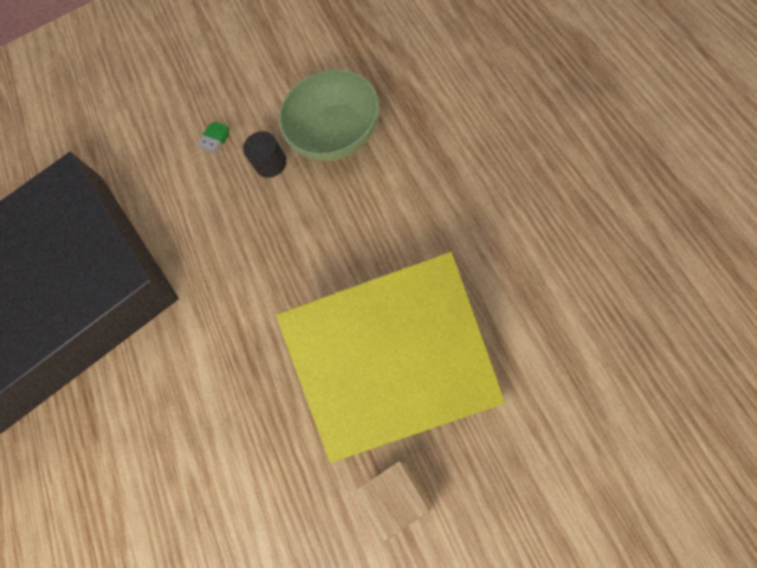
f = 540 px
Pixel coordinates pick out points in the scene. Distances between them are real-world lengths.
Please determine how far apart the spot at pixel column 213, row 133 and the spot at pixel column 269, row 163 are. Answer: Approx. 0.08 m.
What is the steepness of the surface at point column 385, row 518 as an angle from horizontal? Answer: Approx. 0°.
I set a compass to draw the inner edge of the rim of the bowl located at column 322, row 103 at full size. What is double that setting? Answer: Approx. 0.08 m.
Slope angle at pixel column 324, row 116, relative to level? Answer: Approx. 1°.
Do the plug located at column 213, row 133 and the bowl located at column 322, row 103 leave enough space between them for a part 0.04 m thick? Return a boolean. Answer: True
